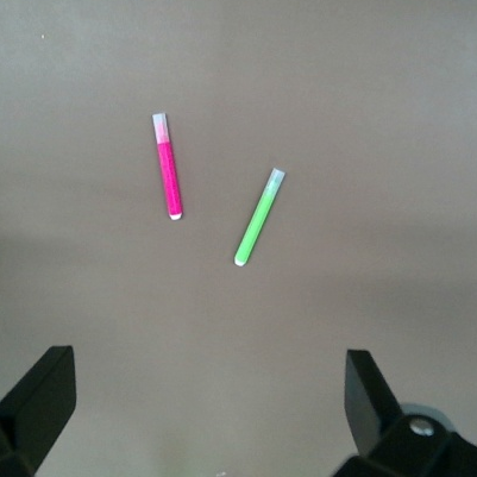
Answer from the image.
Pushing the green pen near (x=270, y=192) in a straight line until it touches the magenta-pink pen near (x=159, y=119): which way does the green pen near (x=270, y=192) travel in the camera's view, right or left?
left

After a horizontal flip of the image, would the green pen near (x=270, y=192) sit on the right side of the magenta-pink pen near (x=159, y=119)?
no

